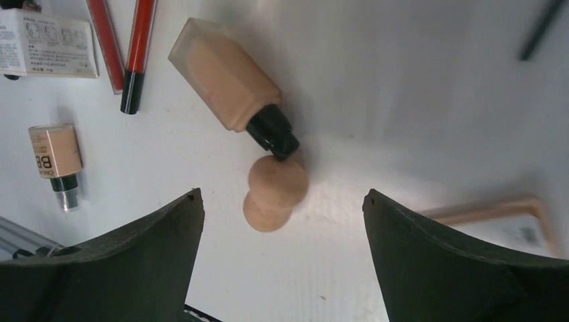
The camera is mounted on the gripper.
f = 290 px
(1) Quick one: how much further out is point (325, 239) than the beige foundation bottle seen at (225, 84) (m)?
Solution: 0.031m
(2) What's the length of the vector from the beige foundation bottle seen at (225, 84) to the peach sponge seen at (275, 192) (m)?
Solution: 0.069m
(3) Would the peach sponge seen at (275, 192) be more than 0.08m from the camera in this shot? (Y/N)
Solution: Y
(4) Work out how far point (393, 38) is from the camera's viewpoint. (in m)
Solution: 0.149m
